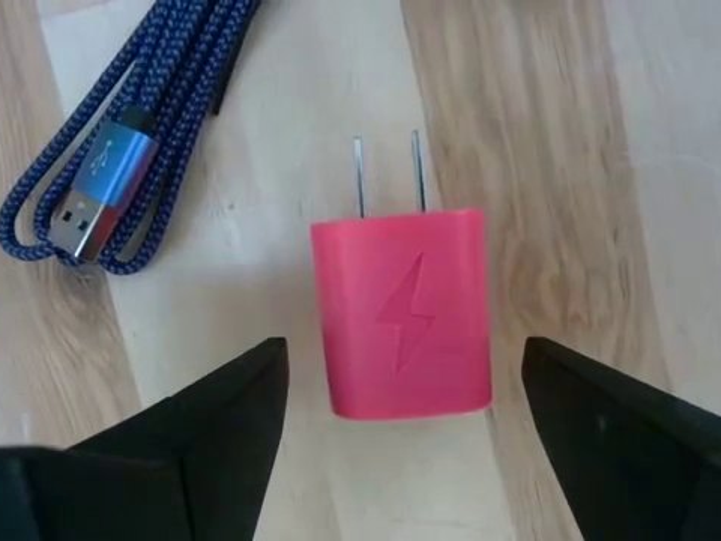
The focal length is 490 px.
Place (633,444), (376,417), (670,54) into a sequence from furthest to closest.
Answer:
1. (670,54)
2. (376,417)
3. (633,444)

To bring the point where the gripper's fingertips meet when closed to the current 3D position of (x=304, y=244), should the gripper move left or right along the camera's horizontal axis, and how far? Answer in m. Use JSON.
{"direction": "left", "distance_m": 0.025}

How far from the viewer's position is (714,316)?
0.117 metres

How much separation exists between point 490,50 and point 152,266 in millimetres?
98

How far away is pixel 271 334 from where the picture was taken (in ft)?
0.403

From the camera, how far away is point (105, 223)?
0.099 m

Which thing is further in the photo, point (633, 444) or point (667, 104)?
point (667, 104)

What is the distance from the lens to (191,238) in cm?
12.2

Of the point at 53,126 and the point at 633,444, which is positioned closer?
the point at 633,444

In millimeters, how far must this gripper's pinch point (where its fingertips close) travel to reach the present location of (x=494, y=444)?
35

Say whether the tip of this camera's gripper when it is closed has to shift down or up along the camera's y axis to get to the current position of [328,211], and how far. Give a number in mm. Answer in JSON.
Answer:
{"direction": "up", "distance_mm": 35}

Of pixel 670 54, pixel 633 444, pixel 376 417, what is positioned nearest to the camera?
pixel 633 444

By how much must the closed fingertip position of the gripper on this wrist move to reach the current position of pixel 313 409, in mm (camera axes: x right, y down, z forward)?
(-24, 15, 15)

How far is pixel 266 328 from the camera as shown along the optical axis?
12.3cm

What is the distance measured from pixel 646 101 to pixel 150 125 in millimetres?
113

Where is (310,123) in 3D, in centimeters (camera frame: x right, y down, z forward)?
(-1.2, -3.5, 11.8)

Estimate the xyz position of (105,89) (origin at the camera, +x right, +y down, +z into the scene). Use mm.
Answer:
(-60, -43, 115)

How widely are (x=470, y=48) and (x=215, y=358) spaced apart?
98 millimetres

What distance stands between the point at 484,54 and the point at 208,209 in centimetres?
7.6

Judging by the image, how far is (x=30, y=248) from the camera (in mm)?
114

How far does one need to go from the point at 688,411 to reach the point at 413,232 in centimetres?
5.0

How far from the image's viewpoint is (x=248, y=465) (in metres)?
0.081

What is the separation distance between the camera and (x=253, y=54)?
11.8 centimetres

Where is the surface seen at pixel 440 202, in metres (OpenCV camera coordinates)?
(0.020, -0.017, 0.118)

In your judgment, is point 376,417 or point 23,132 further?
point 23,132

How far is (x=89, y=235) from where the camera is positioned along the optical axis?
99 millimetres

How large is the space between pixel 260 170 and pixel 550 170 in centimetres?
7.0
